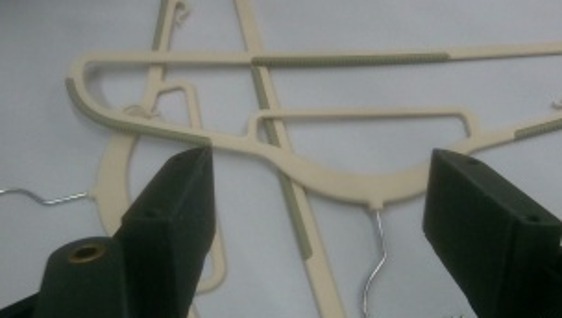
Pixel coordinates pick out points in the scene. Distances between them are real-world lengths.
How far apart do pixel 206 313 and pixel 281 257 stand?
5.1 cm

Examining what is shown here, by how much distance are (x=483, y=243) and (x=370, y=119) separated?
208 mm

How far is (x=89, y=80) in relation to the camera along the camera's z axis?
11.95 inches

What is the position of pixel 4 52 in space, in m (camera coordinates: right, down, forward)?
(-0.222, -0.086, 0.321)

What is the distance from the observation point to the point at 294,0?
0.341 meters

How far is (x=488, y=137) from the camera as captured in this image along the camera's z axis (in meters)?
0.268

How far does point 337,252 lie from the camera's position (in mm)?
234

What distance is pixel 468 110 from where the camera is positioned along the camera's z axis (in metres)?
0.280

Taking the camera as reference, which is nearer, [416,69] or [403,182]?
[403,182]

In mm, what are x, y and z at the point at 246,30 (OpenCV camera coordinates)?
(-28, -104, 324)

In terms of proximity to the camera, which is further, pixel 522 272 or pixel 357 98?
pixel 357 98

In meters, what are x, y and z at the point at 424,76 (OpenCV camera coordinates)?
(0.107, -0.062, 0.297)

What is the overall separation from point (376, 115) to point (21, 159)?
0.244 m

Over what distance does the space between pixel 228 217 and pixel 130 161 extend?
3.08 inches

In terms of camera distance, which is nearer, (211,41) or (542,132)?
(542,132)

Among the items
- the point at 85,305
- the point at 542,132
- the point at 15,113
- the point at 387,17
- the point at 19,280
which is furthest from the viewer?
the point at 387,17

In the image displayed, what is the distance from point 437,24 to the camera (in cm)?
32.3

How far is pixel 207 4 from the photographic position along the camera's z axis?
0.341 m

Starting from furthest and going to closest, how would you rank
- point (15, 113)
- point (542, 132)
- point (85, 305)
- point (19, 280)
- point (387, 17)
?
point (387, 17) > point (15, 113) > point (542, 132) > point (19, 280) > point (85, 305)

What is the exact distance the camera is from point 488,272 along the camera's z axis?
0.076 m

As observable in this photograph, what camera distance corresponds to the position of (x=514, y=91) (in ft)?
0.947

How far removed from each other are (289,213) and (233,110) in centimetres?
8.7

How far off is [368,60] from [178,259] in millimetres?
262
